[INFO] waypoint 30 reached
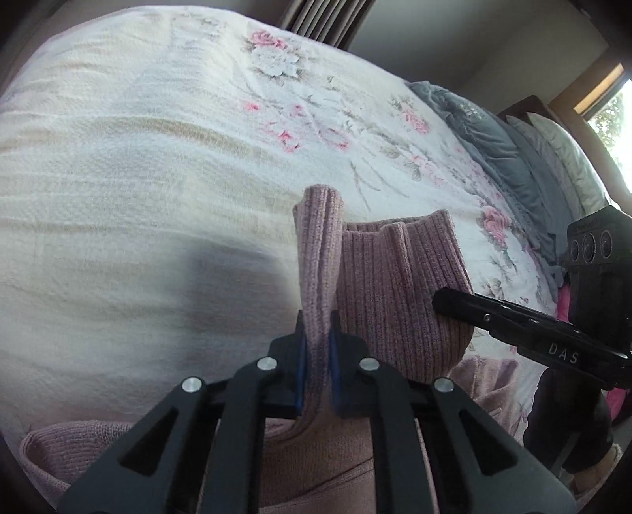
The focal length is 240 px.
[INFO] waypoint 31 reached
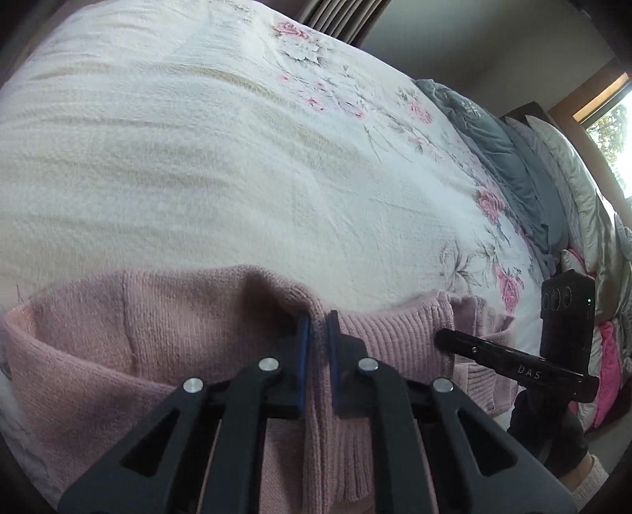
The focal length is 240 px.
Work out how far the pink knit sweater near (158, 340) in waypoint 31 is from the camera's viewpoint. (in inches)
3.5

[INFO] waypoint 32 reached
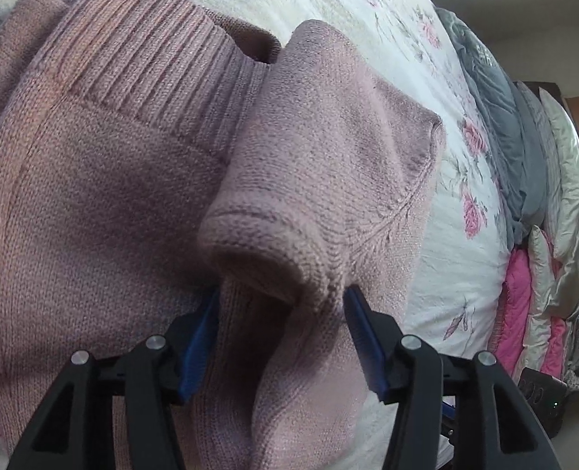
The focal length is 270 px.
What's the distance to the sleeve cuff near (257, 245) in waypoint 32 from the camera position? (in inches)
3.1

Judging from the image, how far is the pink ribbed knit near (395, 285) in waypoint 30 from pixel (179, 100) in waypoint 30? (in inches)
10.8

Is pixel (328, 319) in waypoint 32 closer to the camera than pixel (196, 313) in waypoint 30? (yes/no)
yes

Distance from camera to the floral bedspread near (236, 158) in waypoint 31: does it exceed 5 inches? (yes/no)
yes

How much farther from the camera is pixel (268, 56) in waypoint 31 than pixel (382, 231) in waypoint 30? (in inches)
5.7

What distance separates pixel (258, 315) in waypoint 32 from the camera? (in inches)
4.1

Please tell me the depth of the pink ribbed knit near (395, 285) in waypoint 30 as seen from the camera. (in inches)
5.8

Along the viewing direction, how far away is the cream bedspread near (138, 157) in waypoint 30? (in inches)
5.5

